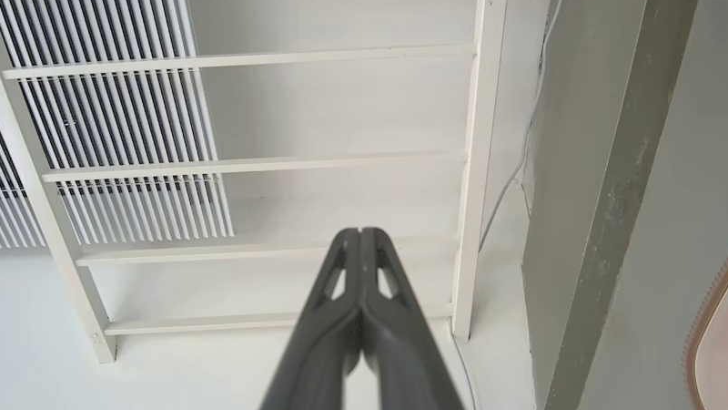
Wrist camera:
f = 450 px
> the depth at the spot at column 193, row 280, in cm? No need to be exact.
Approximately 108 centimeters.
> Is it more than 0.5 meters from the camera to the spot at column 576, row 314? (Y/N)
Y
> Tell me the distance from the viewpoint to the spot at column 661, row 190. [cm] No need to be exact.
It's about 70 centimeters away.
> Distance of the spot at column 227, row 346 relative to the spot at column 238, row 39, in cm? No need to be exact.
I get 71 centimeters.
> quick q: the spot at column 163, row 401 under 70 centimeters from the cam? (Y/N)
N
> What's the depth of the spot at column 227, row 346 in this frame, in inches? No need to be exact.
That's 42 inches.
